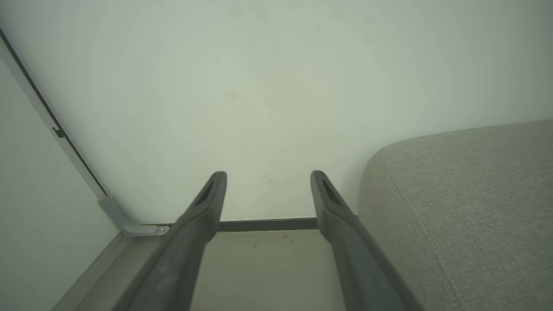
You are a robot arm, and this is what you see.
Operator: what depth is point (243, 227) at
Answer in cm.
Robot: 78.3 cm
Operator: Hey, which is nearer the camera, point (169, 246) or point (498, 298)?
Robot: Point (169, 246)
Operator: I need to know: is point (75, 50) over 24 cm from the camera? Yes or no?
Robot: Yes
Operator: depth from camera for point (456, 90)
Answer in cm.
Robot: 43.5 cm
